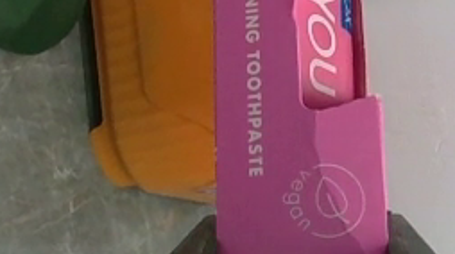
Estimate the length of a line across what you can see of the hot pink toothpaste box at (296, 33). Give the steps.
Actual size ~ 3.1 cm
Edge pixels: (215, 35), (362, 32)
Size in the image = sqrt((362 - 215)**2 + (35 - 32)**2) = 147 px
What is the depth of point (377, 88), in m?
1.042
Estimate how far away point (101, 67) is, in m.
0.627
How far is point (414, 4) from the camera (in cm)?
104.8
